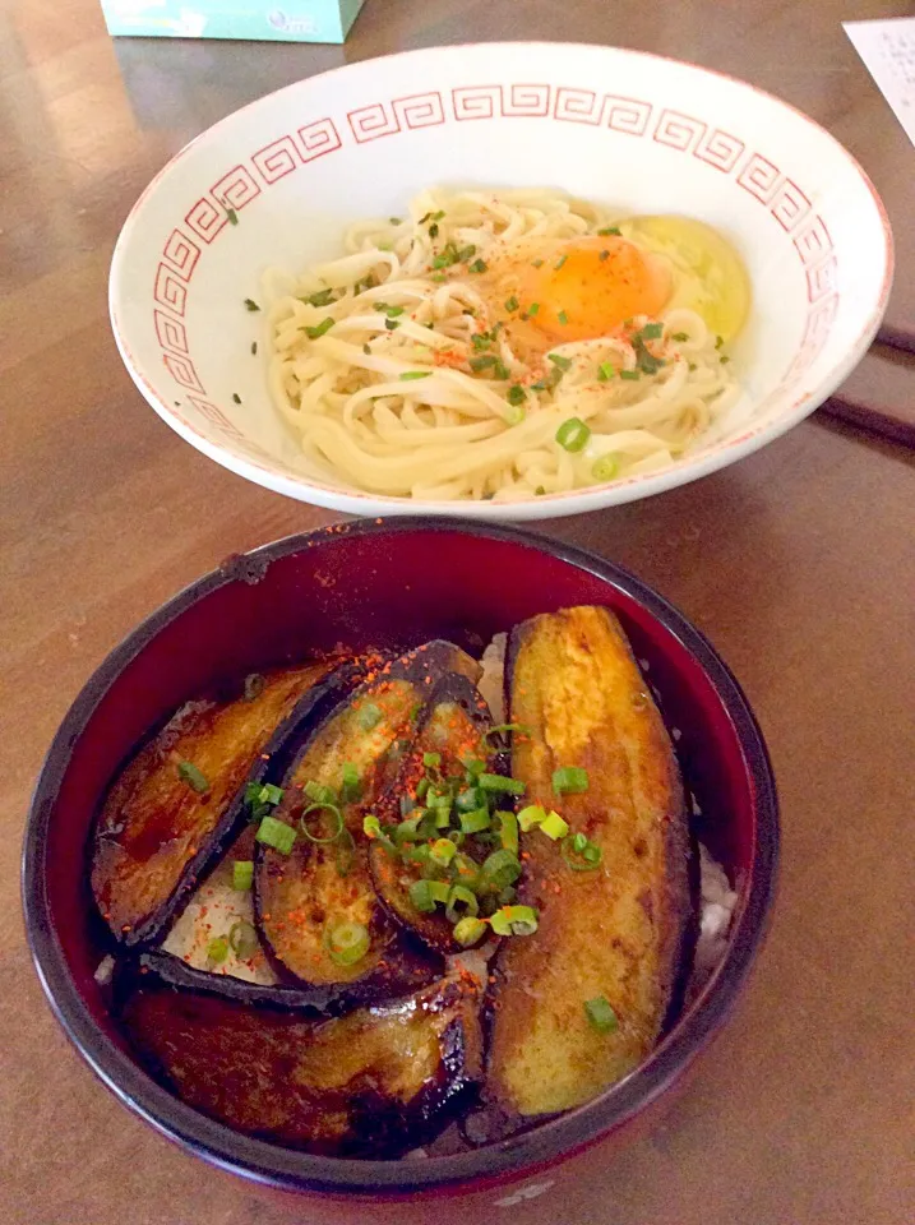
Estimate how far from the lens the eggplant slice @ column 602, row 902 is. In inches, please. Digits only.
9.7

Can you tell how far the raw egg yolk is from the camera, in inches? Digits only.
14.8

Estimate the camera's range to the white ceramic bowl @ column 505, row 146. In inches, please. Digits only.
15.8

